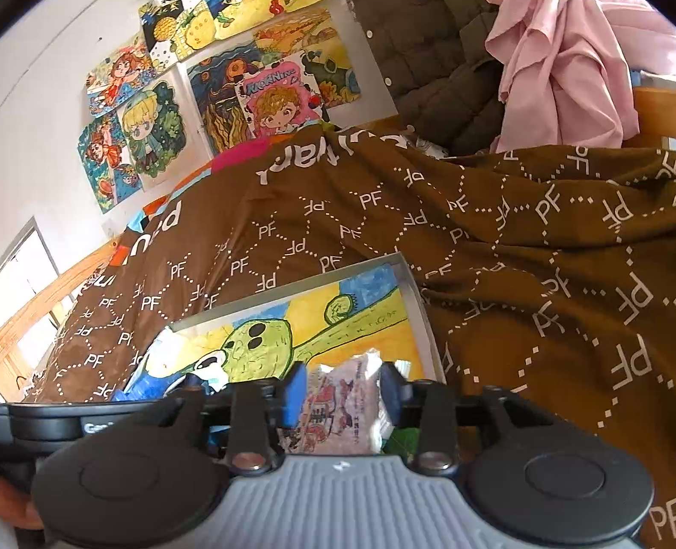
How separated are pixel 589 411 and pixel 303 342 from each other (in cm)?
27.5

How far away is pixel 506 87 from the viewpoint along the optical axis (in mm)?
308

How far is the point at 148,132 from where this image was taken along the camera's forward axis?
910 millimetres

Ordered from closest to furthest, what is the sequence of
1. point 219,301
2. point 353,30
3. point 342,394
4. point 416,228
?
1. point 342,394
2. point 416,228
3. point 219,301
4. point 353,30

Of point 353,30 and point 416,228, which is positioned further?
point 353,30

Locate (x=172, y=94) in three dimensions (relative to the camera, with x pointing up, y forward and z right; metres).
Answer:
(0.632, 0.861, -0.572)

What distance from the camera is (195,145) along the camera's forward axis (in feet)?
3.098

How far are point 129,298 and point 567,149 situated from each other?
69.7cm

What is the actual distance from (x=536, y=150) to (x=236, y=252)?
0.446m

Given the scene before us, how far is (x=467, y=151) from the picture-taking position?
1.810ft

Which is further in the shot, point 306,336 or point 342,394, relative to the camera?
point 306,336

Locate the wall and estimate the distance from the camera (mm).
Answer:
[197,135], 931 mm

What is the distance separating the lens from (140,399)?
0.309 meters

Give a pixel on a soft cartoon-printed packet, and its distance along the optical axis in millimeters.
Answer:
(338, 401), 158 millimeters

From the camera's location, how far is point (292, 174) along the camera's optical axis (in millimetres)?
535

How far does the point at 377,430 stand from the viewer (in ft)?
0.440

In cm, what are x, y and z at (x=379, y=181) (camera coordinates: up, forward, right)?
(14.0, 45.8, 6.1)

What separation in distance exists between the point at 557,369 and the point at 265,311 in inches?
13.04

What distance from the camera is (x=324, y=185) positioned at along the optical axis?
496 millimetres
